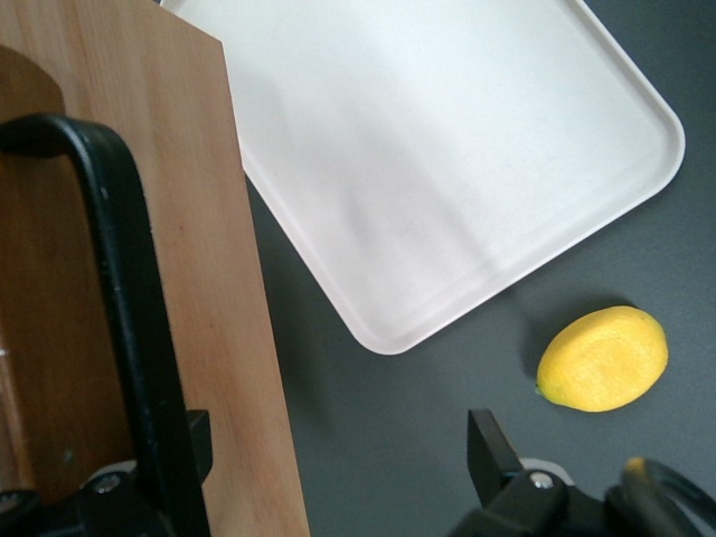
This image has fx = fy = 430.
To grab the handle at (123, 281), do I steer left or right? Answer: Pretty sure it's left.
